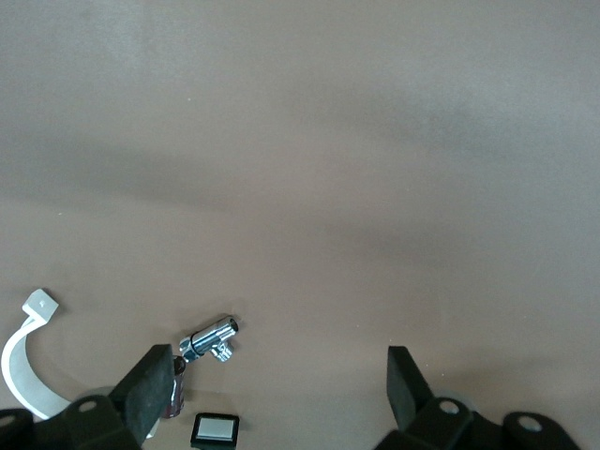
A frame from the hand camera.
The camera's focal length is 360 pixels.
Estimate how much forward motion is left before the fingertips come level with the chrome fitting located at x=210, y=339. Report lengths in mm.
Approximately 186 millimetres.
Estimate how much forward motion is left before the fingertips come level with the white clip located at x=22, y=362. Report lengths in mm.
Approximately 197 millimetres.
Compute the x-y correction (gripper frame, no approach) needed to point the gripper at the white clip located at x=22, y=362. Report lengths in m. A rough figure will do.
Left 0.28 metres, down 0.09 metres.
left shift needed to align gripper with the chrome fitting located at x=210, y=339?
Yes.
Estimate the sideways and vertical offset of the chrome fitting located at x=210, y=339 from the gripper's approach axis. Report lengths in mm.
Left 81 millimetres, down 63 millimetres.
